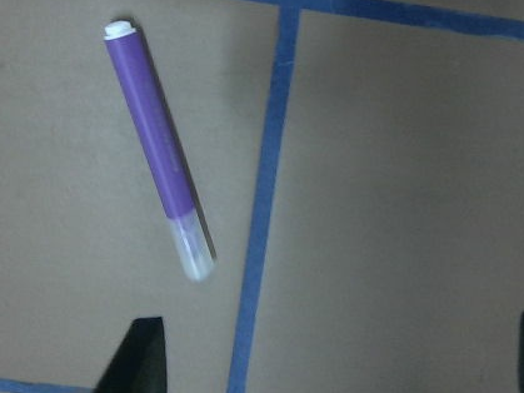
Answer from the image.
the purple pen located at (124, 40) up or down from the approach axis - Up.
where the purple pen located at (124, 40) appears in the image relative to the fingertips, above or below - Above.
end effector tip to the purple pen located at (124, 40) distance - 16.8 cm.
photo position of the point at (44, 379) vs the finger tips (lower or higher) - Lower.
